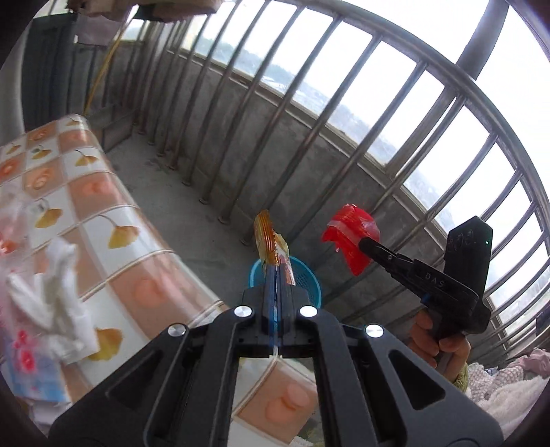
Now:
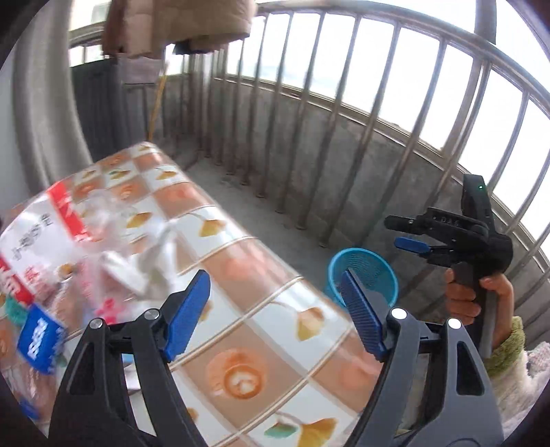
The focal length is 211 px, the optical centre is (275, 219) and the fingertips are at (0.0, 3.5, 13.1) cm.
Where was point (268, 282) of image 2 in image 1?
[185, 310]
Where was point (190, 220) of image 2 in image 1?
[101, 224]
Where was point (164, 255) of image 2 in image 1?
[64, 289]
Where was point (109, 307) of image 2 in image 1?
[23, 340]
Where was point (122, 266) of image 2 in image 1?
[26, 295]
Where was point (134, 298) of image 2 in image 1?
[44, 333]
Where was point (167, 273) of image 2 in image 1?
[69, 308]
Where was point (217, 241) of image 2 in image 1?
[127, 255]
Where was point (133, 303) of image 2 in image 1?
[43, 338]
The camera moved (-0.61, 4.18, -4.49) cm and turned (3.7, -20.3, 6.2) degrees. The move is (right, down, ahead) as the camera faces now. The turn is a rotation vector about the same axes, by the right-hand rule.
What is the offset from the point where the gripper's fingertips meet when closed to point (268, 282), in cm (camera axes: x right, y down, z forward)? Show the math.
Match in image 1: (185, 310)
Lens distortion: too large to triangulate
Estimated depth ≈ 26.3 cm
Right of the camera ≈ -0.9 cm
Down from the camera ≈ 8.2 cm
From the fingertips = (right, down, depth) - fingertips = (-0.9, 8.2, 26.3) - (0.0, 3.5, 13.1) = (-0.9, 4.7, 13.2) cm
Between the fingers? no
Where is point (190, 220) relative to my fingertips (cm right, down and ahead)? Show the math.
Match in image 1: (101, 224)
Lens distortion: too large to triangulate
Estimated depth ≈ 32.5 cm
Right of the camera ≈ -13.9 cm
Down from the camera ≈ 0.2 cm
From the fingertips = (right, down, depth) - fingertips = (-13.9, 0.2, 32.5) - (0.0, 3.5, 13.1) = (-13.9, -3.3, 19.4) cm
Between the fingers? no
